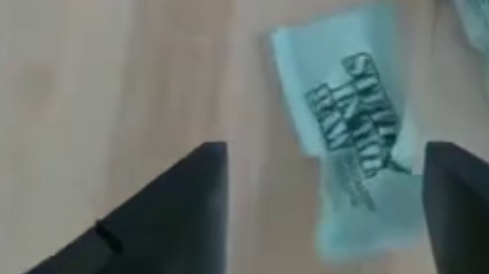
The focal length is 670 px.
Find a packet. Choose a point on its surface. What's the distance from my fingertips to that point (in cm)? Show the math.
Where the fingertips would meet: at (342, 178), depth ≈ 10.9 cm
Packet: at (333, 51), depth ≈ 15.9 cm
Forward = object depth - fingertip depth = 15.9 - 10.9 = 5.0 cm
Right of the fingertips ≈ 0.3 cm
Down from the fingertips ≈ -2.2 cm
Total distance = sqrt(forward^2 + right^2 + down^2) = sqrt(5.0^2 + 0.3^2 + (-2.2)^2) = 5.5 cm
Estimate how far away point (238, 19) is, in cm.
16.4
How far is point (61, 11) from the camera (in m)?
0.171
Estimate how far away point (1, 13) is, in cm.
17.3
